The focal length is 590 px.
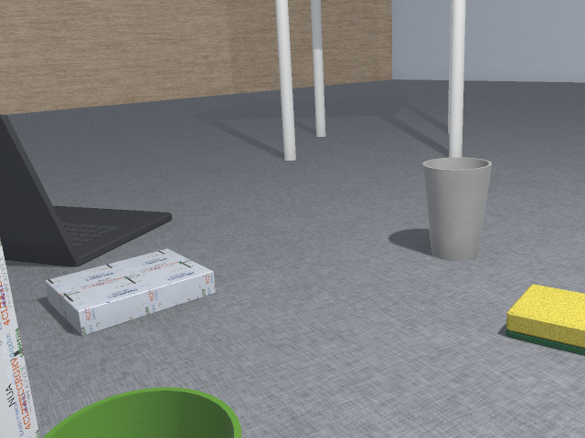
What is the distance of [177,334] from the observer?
0.55m

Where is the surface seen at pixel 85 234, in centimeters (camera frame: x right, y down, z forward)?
(-29.6, 2.2, 84.2)

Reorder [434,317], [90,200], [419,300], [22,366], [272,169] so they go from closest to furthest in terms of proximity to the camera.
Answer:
1. [22,366]
2. [434,317]
3. [419,300]
4. [90,200]
5. [272,169]

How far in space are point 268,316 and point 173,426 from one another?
295mm

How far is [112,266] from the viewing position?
0.66 m

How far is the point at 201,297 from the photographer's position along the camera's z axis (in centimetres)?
62.9

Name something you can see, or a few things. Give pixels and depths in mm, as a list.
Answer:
- box (128,289): 593 mm
- cup (456,205): 669 mm

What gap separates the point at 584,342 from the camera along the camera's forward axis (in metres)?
0.47

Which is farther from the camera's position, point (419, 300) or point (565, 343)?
point (419, 300)

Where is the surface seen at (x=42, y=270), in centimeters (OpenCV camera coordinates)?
(-31.4, 6.5, 74.0)

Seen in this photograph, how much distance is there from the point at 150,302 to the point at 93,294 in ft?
0.18

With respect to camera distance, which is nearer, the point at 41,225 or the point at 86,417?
the point at 86,417

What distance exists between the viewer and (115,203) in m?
1.07

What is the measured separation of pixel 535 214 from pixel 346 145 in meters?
0.76

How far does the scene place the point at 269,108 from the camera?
2.75 metres

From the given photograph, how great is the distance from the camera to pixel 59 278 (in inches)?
24.97

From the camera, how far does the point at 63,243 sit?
2.372 feet

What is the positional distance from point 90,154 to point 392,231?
111.0 centimetres
